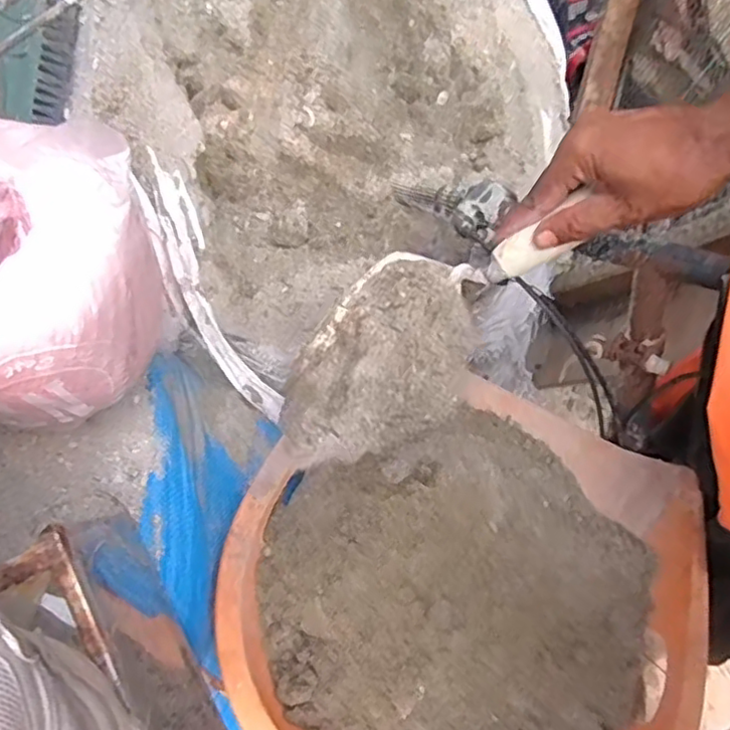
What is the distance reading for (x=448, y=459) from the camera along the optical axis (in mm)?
561

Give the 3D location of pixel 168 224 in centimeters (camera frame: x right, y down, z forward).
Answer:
(-18.3, -13.0, 57.9)

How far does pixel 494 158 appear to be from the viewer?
79.3 cm

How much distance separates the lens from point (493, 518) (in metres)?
0.579

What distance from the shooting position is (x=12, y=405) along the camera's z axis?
359 millimetres

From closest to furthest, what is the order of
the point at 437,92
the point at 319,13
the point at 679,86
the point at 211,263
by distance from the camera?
the point at 211,263 → the point at 319,13 → the point at 437,92 → the point at 679,86

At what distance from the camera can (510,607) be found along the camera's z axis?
1.868ft

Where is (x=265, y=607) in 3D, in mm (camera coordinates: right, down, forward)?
(-91, 222, 577)

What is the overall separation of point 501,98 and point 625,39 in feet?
2.057

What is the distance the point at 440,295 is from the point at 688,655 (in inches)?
16.60

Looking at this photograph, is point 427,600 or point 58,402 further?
point 427,600

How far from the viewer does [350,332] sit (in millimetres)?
501

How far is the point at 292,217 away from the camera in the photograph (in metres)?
0.666

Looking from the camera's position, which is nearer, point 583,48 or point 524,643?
point 524,643

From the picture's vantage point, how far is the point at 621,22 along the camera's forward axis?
1.258 meters

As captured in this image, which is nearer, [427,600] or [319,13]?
[427,600]

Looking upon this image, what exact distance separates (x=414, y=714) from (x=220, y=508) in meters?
0.244

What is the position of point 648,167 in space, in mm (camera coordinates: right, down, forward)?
(169, -119, 395)

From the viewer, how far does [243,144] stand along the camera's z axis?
689mm

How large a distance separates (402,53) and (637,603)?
699 millimetres

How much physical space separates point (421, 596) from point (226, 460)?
223mm

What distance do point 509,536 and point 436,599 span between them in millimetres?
90

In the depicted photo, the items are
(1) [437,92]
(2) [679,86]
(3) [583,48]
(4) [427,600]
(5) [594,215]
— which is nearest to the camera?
(5) [594,215]
